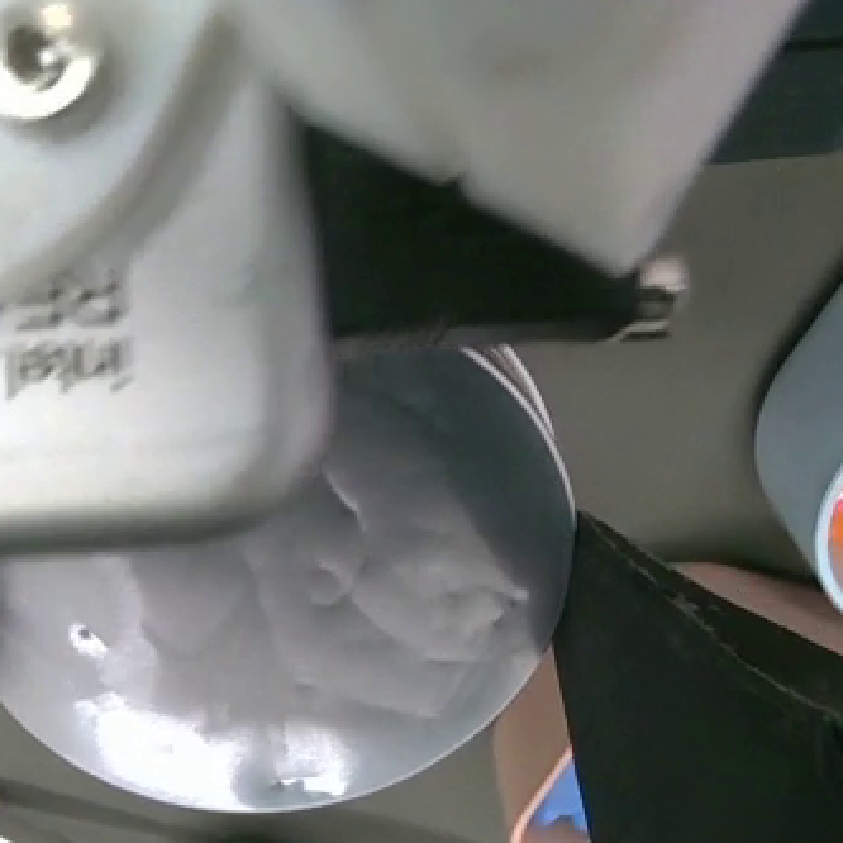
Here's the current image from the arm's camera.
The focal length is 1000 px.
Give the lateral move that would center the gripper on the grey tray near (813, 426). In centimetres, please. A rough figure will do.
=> right by 11 cm
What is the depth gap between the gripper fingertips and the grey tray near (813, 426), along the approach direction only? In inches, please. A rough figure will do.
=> roughly 2 in
